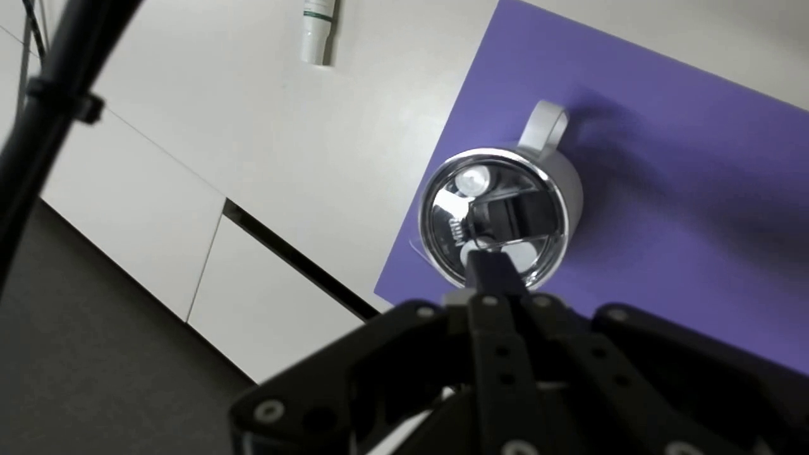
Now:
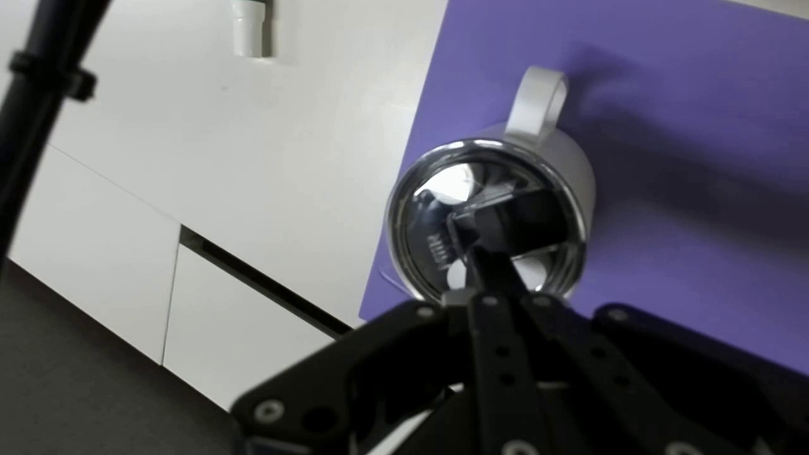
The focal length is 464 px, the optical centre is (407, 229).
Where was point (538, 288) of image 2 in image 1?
[529, 266]
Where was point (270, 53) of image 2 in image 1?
[329, 62]
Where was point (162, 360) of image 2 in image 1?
[187, 318]
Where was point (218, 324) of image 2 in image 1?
[245, 289]
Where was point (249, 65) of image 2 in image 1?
[309, 70]
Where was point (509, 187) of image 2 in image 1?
[516, 186]
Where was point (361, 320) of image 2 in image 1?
[376, 296]
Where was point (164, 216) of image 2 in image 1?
[211, 188]
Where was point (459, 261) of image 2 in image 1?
[471, 243]
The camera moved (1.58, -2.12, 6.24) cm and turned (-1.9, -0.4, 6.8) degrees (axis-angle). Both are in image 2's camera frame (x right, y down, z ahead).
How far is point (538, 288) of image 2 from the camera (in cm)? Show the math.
In image 1: (529, 266)
Lens distortion: small
With the camera's turn undone = (529, 266) rotated by (1.9, 0.4, -6.8) degrees = (535, 236)
Disparity in y = 236 - 288 = -52 px
Pixels from centre = 236 - 229 = 7 px
Depth = (focal length × move down - pixels from centre × move ahead) / disparity = (464 × (-2.12) - 7 × 6.24) / (-52) = (-983.68 - 43.68) / (-52) = -1027.36 / (-52) = 19.8 cm
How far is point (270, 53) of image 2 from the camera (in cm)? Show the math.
In image 1: (329, 62)
Lens distortion: small
With the camera's turn undone = (329, 62) rotated by (1.9, 0.4, -6.8) degrees = (311, 55)
Disparity in x = 311 - 270 = 41 px
Pixels from centre = 311 - 407 = -96 px
Depth = (focal length × move right - pixels from centre × move ahead) / disparity = (464 × 1.58 - (-96) × 6.24) / 41 = (733.12 - (-599.04)) / 41 = 1332.16 / 41 = 32.5 cm
